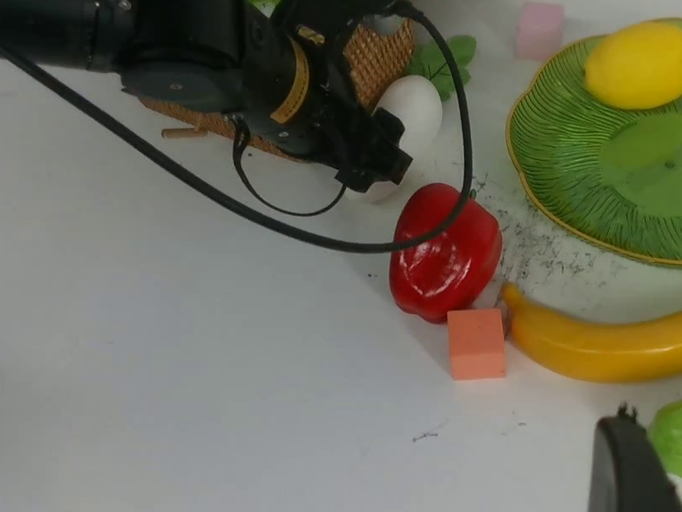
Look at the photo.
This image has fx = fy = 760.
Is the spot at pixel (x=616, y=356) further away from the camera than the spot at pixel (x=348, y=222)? no
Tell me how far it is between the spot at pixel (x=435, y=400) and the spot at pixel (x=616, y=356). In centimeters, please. 12.1
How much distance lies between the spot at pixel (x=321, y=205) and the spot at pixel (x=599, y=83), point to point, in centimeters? 24.4
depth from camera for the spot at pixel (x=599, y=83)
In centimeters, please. 60.4
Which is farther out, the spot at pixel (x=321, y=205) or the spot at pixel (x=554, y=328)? spot at pixel (x=321, y=205)
